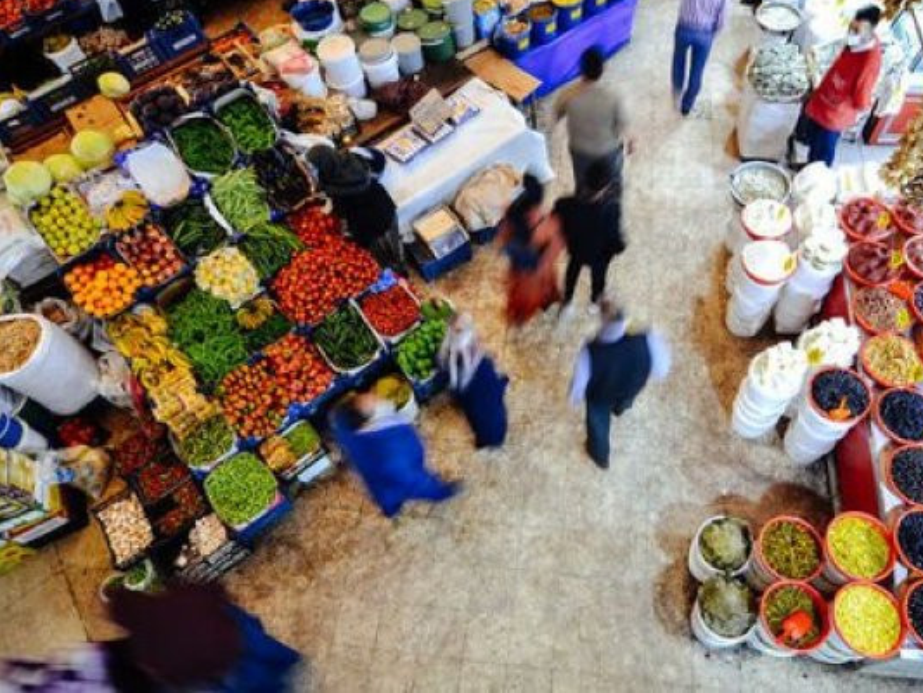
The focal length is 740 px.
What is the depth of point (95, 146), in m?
5.76
